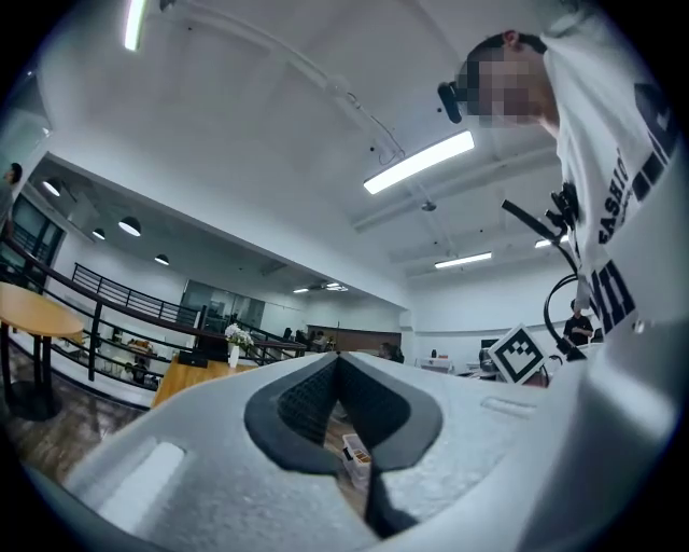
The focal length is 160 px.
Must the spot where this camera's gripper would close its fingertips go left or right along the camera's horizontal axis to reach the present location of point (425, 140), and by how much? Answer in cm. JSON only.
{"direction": "right", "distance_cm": 113.1}

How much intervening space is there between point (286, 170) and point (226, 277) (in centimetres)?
532.7

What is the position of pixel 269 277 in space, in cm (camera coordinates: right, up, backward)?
(-313.9, -18.8, -691.4)

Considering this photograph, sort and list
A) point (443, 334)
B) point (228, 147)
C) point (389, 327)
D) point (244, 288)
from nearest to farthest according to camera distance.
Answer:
point (228, 147) → point (443, 334) → point (389, 327) → point (244, 288)

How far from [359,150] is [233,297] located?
22.983 feet

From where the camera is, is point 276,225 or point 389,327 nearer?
point 276,225

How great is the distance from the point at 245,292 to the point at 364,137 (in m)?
6.66

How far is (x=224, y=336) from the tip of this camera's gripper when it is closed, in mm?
2066

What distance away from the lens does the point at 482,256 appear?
2.62 meters

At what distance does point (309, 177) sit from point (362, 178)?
3.042 feet

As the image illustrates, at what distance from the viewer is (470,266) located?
3.86 m

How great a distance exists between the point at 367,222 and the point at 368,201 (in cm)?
47.8

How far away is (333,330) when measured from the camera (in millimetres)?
6590

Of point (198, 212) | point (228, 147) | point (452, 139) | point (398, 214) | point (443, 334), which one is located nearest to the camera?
point (452, 139)

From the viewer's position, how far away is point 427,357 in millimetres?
4047

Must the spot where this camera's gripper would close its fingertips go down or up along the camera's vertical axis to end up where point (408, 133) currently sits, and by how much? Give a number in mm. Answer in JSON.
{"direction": "up", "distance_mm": 1875}

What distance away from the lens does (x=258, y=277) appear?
6.64m

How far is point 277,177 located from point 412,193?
224.4 centimetres

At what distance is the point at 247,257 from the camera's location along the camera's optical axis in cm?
589.8

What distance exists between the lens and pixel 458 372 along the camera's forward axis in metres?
3.36

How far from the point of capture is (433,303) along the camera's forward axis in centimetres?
440.6

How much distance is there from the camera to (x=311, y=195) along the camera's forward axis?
2.74 meters

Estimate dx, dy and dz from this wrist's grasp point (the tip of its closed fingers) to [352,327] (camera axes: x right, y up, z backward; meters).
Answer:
(0.469, -2.002, -5.897)

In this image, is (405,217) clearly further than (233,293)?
No

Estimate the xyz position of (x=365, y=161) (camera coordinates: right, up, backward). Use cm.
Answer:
(39.6, 174.8, -221.9)

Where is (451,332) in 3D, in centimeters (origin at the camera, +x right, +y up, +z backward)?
(309.5, -164.4, -384.5)

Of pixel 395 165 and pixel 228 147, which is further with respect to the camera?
pixel 228 147
